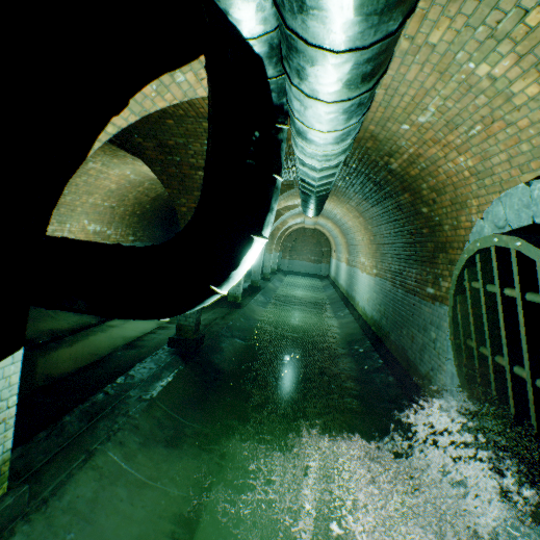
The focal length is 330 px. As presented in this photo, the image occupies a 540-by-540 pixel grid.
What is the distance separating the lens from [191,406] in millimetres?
5514

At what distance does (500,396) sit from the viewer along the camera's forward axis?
3.44 metres

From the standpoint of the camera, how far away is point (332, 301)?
18327 millimetres

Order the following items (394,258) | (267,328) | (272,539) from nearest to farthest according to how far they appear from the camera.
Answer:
(272,539), (394,258), (267,328)

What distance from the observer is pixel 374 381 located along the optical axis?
293 inches

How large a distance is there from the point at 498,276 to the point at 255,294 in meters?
13.1

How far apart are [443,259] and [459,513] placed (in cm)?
347

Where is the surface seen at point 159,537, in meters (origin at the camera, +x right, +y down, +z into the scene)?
(-1.04, 2.51, 3.25)

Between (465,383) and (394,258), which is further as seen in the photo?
(394,258)

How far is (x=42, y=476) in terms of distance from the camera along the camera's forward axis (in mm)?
3351

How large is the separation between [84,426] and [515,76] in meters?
5.64

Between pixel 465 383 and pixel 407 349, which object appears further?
pixel 407 349

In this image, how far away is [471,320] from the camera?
12.2 ft

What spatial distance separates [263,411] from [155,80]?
5400 mm

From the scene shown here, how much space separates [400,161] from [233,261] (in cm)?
395

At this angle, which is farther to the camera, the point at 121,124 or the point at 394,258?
the point at 394,258

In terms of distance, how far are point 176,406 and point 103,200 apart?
8.31m

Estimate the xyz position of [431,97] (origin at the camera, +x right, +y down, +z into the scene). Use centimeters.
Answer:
(163, -175, 330)

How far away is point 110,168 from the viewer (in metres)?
9.66

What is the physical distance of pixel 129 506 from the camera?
3479mm

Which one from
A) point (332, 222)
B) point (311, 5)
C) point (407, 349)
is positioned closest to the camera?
point (311, 5)

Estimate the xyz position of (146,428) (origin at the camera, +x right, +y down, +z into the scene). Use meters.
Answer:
(-1.65, 2.10, 4.53)

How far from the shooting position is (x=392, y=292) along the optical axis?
8706 millimetres
